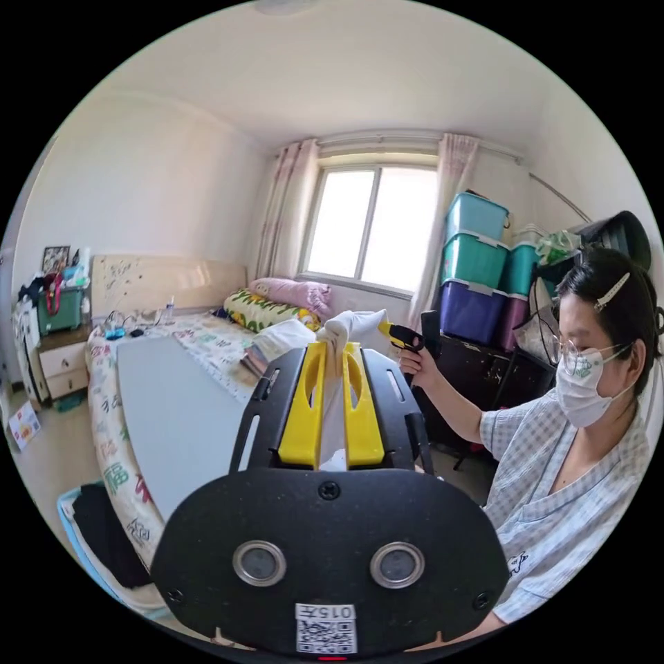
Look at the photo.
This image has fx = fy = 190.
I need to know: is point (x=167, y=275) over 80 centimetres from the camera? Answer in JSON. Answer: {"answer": true}
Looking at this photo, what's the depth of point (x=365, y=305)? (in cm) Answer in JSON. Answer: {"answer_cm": 192.1}
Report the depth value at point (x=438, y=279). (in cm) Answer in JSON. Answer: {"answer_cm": 139.0}
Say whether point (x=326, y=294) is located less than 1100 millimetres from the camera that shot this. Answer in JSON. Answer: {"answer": false}
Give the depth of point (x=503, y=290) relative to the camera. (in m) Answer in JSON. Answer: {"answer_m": 0.915}
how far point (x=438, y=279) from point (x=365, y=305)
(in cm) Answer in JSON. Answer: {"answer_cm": 76.3}
